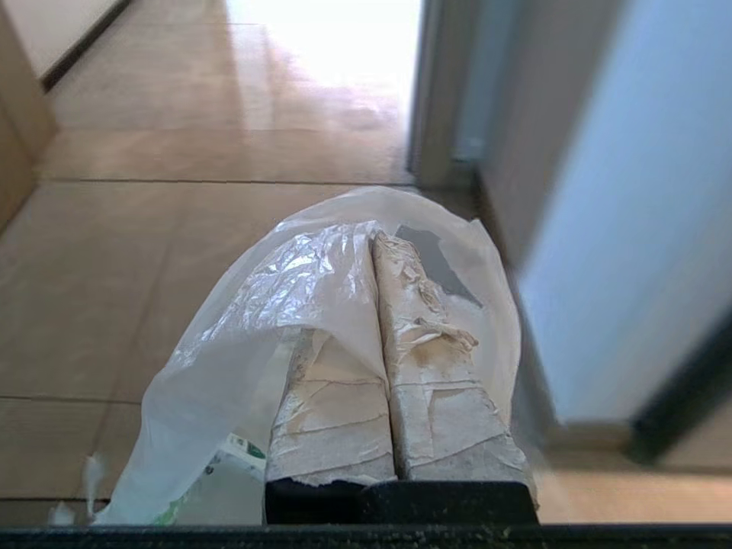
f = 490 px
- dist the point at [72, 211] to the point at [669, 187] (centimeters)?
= 115.3
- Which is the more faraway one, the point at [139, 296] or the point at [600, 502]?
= point at [139, 296]
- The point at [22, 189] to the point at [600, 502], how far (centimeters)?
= 132.4
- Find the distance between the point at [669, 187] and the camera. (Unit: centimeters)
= 51.4
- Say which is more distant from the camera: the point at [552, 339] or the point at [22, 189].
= point at [22, 189]
